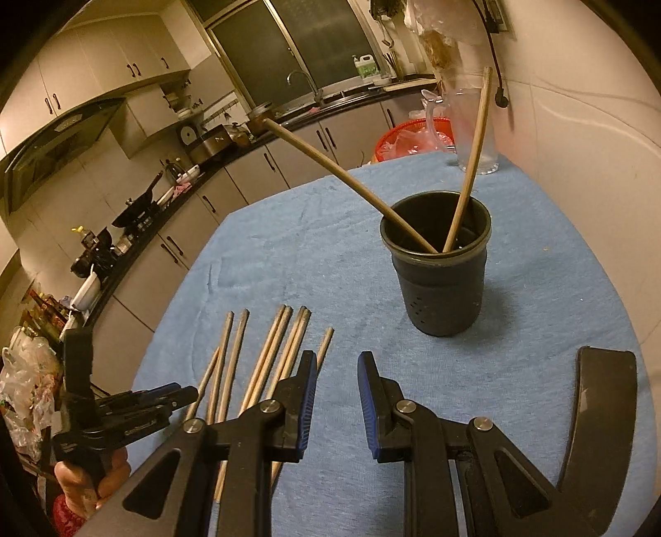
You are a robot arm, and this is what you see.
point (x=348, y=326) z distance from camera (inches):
10
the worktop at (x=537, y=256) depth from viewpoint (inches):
8
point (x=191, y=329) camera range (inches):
14
